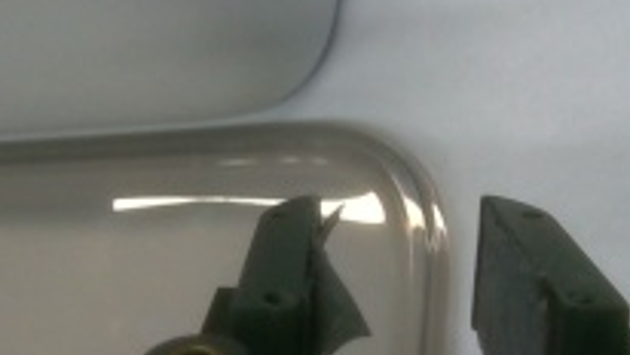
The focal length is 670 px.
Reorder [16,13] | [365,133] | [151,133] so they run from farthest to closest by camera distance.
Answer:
[151,133] → [365,133] → [16,13]

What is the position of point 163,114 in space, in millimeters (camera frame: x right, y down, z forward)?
(-43, -18, 191)

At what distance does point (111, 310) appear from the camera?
0.602ft

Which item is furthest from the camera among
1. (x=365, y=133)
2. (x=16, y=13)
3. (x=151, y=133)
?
(x=151, y=133)

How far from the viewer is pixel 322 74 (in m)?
0.181

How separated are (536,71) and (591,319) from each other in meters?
0.098

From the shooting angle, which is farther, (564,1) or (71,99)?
(71,99)

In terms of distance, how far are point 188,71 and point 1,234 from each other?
0.093m

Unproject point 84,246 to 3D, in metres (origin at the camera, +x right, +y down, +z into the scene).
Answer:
(-0.067, 0.020, 0.195)

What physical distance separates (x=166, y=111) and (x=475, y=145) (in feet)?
0.280

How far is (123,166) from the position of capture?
7.76 inches

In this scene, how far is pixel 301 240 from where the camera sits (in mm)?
87

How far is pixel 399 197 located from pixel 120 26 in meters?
0.074

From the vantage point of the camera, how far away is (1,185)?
217 mm

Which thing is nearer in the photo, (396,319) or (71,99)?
(396,319)

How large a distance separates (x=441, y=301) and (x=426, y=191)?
0.026 m

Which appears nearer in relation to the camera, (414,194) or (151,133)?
(414,194)

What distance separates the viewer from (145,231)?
0.612 feet

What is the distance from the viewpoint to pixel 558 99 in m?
0.152

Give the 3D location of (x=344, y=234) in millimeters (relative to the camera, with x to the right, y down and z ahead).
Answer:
(7, 14, 163)

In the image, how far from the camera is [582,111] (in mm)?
149

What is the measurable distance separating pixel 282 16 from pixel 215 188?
0.050m

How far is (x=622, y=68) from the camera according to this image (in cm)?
14.8
